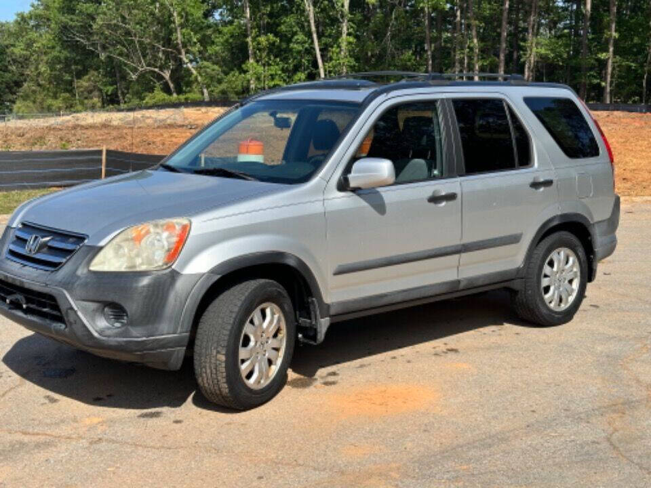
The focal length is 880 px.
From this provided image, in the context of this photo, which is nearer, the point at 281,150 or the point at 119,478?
the point at 119,478

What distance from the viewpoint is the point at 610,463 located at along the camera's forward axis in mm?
4438

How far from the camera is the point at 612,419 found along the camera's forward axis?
199 inches

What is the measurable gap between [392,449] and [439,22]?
202 ft

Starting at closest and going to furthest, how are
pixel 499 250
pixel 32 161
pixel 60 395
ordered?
pixel 60 395 < pixel 499 250 < pixel 32 161

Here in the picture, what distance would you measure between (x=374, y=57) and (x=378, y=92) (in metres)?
55.5

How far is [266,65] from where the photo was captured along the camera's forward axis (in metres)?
61.4

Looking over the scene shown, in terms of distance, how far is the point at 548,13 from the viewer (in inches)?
2881

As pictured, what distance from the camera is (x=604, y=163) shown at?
7211 millimetres

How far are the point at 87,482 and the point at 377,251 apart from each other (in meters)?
2.30

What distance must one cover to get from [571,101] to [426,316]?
6.97ft

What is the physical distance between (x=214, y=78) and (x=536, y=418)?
62485 mm

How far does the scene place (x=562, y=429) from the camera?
4.89 meters

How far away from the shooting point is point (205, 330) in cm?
487

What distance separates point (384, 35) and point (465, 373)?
5627 cm

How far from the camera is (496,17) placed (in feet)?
228

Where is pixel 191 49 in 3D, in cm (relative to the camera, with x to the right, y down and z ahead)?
(-1035, -1502, 6819)

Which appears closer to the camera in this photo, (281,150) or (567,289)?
(281,150)

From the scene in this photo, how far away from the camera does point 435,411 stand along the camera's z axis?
5164mm

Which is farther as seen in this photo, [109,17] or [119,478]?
[109,17]

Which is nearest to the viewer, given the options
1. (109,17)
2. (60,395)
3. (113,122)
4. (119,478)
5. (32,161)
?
(119,478)

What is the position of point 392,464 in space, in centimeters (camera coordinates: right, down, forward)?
(34, 110, 439)

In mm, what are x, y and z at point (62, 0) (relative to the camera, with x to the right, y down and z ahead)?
(-22621, -20932, 75750)
